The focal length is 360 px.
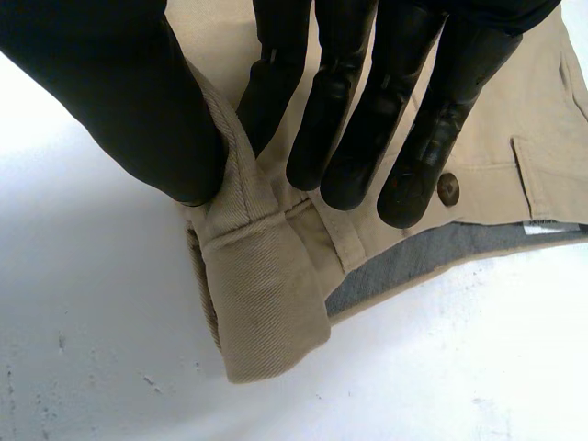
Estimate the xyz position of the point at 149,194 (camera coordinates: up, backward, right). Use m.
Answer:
(0.009, -0.146, -0.057)

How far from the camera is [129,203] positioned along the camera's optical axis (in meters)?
0.14

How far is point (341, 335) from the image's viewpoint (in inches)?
6.54

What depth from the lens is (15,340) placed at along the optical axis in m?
0.12

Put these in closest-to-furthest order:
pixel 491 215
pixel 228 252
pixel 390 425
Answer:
pixel 228 252
pixel 390 425
pixel 491 215

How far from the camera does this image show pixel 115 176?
0.14 m

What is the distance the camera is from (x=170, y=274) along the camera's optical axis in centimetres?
14.3

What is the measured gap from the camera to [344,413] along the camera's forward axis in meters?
0.16

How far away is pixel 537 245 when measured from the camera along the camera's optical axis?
0.792 ft

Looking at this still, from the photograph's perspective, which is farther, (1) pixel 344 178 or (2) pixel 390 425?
(2) pixel 390 425

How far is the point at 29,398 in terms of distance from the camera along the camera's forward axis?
4.66 inches

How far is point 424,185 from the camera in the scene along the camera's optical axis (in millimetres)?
113

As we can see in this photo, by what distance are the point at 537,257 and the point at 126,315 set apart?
0.25 meters

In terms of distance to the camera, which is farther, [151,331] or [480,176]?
[480,176]

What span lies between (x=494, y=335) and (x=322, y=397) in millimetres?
116

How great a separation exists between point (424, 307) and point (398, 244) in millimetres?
35

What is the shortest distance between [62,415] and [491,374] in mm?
203

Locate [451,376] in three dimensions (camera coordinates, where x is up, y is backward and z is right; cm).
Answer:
(-8.2, -18.5, 8.3)

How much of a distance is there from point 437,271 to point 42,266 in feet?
0.60

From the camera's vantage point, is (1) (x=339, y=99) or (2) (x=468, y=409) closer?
(1) (x=339, y=99)

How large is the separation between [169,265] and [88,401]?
0.174ft

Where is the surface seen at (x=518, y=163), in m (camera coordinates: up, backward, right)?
(0.037, -0.246, 0.156)

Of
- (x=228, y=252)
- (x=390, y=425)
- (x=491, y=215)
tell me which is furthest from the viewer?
(x=491, y=215)
